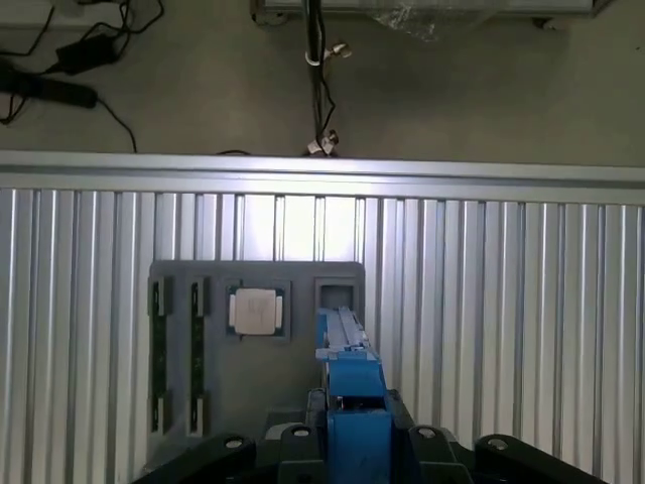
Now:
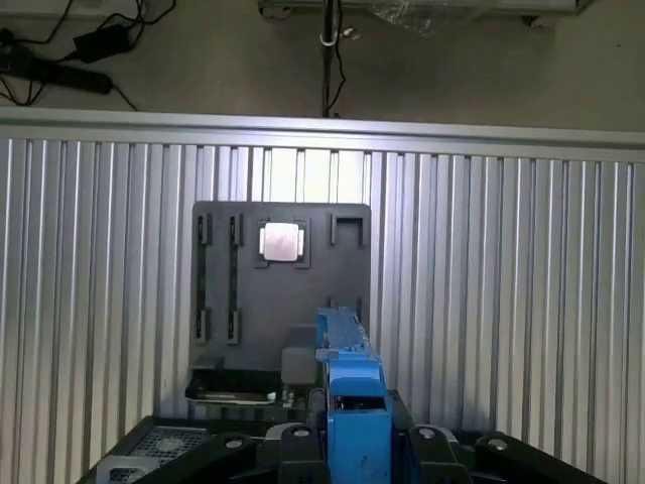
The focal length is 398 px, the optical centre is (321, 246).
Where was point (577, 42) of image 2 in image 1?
[593, 46]
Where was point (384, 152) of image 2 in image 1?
[380, 198]
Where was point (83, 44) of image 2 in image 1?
[65, 56]
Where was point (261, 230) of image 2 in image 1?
[231, 297]
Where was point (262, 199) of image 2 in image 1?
[234, 256]
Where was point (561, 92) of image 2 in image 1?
[576, 99]
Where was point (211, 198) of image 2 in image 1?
[172, 255]
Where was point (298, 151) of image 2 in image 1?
[277, 197]
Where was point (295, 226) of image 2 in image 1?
[272, 292]
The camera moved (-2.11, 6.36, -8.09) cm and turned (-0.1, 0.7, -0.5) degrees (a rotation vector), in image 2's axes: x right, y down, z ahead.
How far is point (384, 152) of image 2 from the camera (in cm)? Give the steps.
Same point in image 1: (380, 198)
Lens distortion: small
With the camera's turn undone = (380, 198) rotated by (0.1, -0.7, 0.5) degrees = (375, 198)
Shift in y = 198 - 152 = 46 px
Pixels from centre = 198 - 246 = -48 px
Depth = (focal length * move down - pixels from centre * move ahead) / shift = (398 * 6.36 - (-48) * (-8.09)) / 46 = (2531.28 - 388.32) / 46 = 2142.96 / 46 = 46.6 cm
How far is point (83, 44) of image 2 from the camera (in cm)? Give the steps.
Same point in image 1: (65, 56)
Lens distortion: small
With the camera's turn undone = (65, 56) rotated by (0.1, -0.7, 0.5) degrees = (60, 51)
Shift in x = 60 - 83 = -23 px
Pixels from centre = 60 - 321 = -261 px
Depth = (focal length * move right - pixels from centre * move ahead) / shift = (398 * (-2.11) - (-261) * (-8.09)) / (-23) = (-839.78 - 2111.49) / (-23) = -2951.27 / (-23) = 128.3 cm
